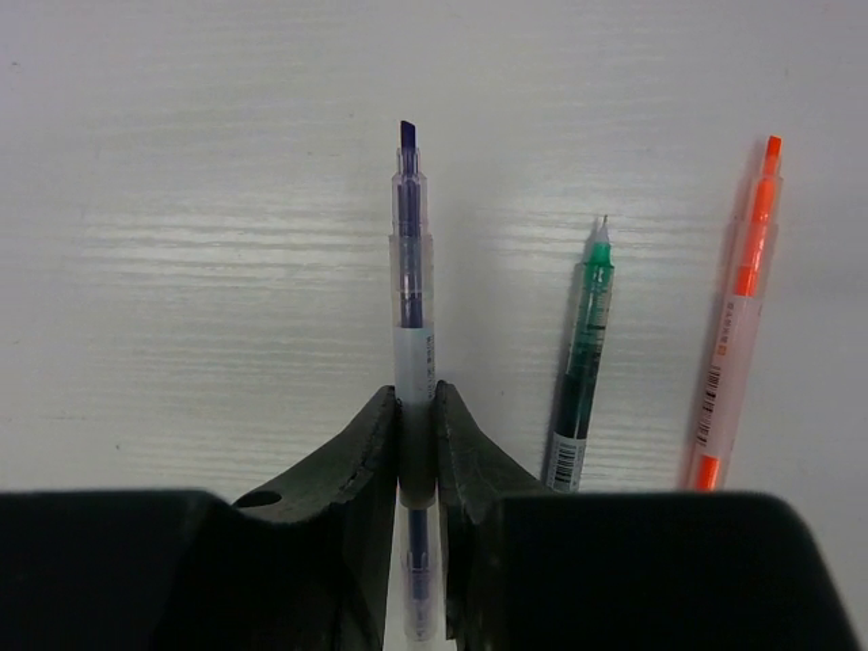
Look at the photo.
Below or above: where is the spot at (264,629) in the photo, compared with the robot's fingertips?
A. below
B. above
A. below
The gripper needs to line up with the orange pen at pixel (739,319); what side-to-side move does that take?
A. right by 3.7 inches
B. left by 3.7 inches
A. right by 3.7 inches
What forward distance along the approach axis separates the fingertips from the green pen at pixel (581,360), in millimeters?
11 millimeters
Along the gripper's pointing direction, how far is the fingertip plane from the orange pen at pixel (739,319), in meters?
0.020 meters
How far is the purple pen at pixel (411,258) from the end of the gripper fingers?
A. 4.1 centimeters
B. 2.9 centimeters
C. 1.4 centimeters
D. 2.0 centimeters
A. 4.1 centimeters
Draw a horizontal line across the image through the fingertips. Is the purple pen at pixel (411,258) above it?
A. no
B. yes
B. yes
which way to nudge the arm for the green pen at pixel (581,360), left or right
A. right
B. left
A. right
